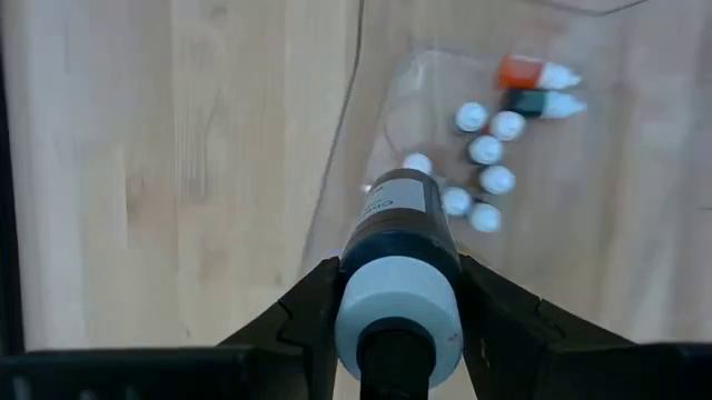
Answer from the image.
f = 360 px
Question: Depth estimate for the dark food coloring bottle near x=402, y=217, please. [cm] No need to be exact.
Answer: 10 cm.

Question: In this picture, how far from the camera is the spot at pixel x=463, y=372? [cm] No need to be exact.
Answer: 28 cm.

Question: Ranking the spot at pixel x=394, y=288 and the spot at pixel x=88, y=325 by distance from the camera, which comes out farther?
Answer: The spot at pixel x=88, y=325.

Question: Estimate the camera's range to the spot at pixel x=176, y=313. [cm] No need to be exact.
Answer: 31 cm.

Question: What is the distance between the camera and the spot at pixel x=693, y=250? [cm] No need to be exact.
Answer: 24 cm.

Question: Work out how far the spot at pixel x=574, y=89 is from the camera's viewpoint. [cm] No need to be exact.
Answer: 24 cm.

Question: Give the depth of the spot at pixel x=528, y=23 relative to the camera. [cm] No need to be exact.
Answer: 24 cm.

